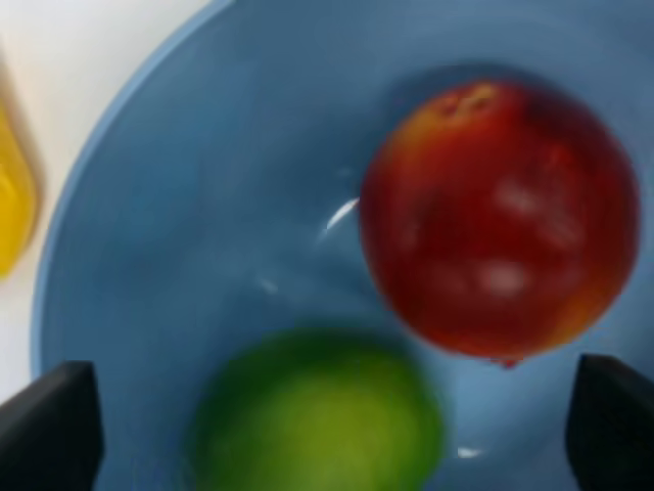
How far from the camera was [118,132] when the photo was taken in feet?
0.566

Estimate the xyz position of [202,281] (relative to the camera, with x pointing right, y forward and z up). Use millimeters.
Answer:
(-44, 218, -12)

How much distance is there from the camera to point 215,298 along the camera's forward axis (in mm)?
221

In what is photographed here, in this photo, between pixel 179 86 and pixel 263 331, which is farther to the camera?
pixel 263 331

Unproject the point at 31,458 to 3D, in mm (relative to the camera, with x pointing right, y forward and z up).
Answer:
(-40, 84, -28)

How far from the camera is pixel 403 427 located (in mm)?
195

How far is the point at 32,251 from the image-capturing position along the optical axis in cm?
27.1

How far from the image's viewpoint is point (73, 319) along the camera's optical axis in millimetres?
177

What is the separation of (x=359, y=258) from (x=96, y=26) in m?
0.152

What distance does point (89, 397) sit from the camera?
0.103 m

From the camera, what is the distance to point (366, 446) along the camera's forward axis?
189 mm

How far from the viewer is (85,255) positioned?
17.9cm

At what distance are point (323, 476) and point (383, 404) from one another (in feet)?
0.093

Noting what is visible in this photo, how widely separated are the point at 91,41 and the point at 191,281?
12.6 cm

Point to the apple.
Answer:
(501, 219)

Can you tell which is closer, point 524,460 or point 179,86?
point 179,86

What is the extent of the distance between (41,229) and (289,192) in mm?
119

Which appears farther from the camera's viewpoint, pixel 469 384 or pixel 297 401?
pixel 469 384
